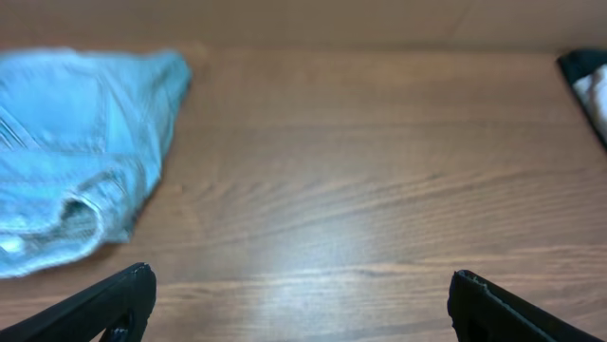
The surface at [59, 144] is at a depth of 0.355 m.
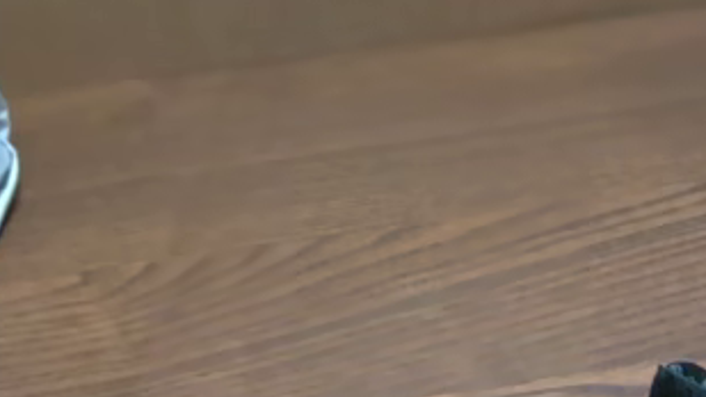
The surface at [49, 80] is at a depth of 0.587 m.
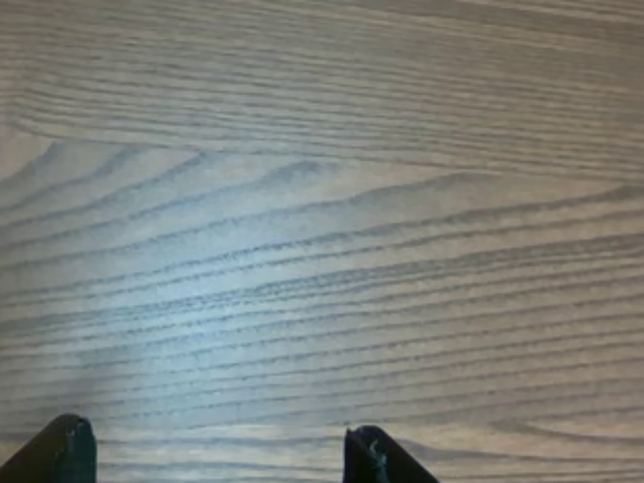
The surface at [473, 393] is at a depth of 0.329 m.
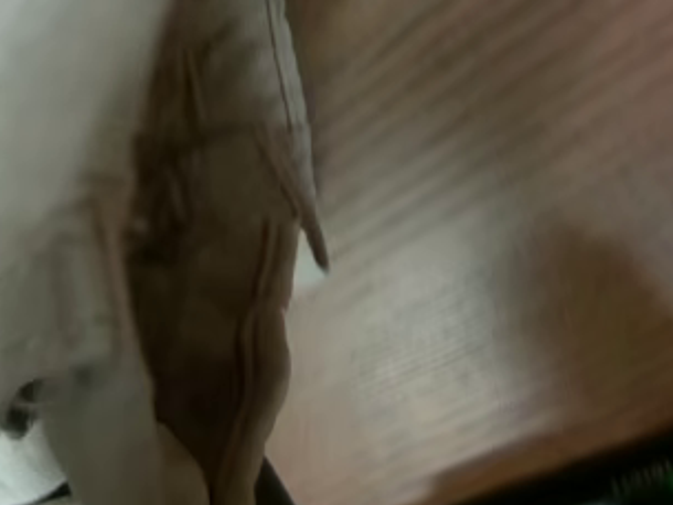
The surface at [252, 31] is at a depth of 0.250 m.
